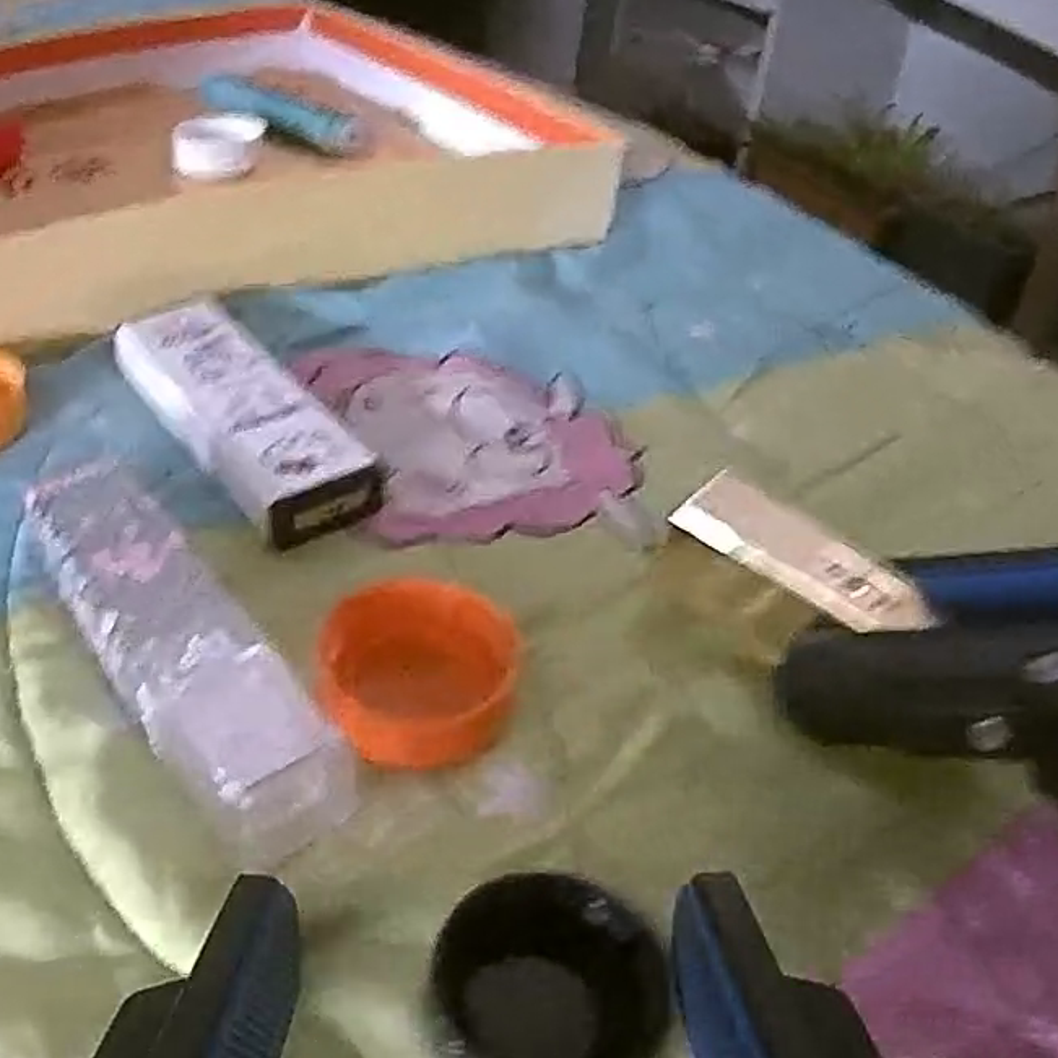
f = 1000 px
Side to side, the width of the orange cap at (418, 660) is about 3.0 centimetres.
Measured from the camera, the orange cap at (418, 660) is 15.5 centimetres away.
